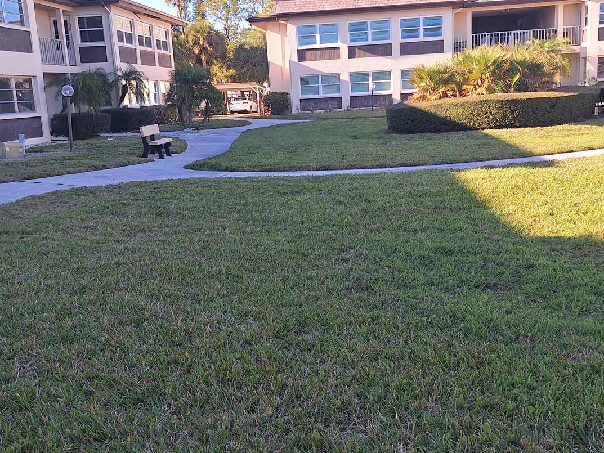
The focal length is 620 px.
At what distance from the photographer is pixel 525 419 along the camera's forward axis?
9.44 feet

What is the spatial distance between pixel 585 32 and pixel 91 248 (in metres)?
35.6

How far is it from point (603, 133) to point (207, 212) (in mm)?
11267

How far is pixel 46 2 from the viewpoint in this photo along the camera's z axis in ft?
79.1

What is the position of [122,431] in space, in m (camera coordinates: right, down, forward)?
(-0.85, 0.97, 2.92)

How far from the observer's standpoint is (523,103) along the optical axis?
662 inches

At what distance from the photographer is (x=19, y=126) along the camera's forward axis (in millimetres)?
20133

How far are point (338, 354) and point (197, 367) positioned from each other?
818 mm

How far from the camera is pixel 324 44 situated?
35.3 m

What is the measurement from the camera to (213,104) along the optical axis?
1028 inches

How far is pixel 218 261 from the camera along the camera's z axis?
18.3ft

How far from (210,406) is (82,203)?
637cm

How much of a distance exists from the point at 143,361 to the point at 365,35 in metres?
33.8

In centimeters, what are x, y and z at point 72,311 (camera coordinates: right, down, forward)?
(-166, 62, 448)

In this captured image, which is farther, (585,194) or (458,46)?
(458,46)

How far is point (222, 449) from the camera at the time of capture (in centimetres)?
275

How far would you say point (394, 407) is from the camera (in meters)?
3.05

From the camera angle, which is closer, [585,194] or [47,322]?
[47,322]

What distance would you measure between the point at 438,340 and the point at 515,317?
643 millimetres

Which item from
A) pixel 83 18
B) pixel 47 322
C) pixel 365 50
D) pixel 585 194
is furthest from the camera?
pixel 365 50

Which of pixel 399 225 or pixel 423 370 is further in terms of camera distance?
pixel 399 225

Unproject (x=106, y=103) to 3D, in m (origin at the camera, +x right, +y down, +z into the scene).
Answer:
(-7.79, -4.89, 24.78)

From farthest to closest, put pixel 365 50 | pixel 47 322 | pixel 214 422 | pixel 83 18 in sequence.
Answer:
1. pixel 365 50
2. pixel 83 18
3. pixel 47 322
4. pixel 214 422
